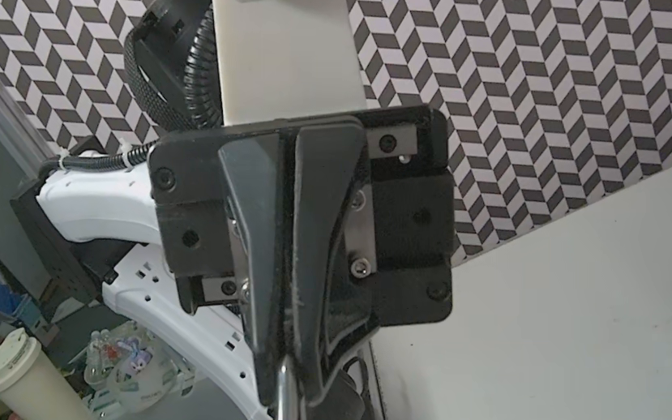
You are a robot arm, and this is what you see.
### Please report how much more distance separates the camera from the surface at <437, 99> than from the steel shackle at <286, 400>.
About 61.6 centimetres.

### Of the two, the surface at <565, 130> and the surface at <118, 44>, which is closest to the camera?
The surface at <118, 44>.

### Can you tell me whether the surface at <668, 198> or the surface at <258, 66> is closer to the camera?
The surface at <258, 66>.

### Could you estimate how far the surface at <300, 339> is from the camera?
About 11.4 centimetres.

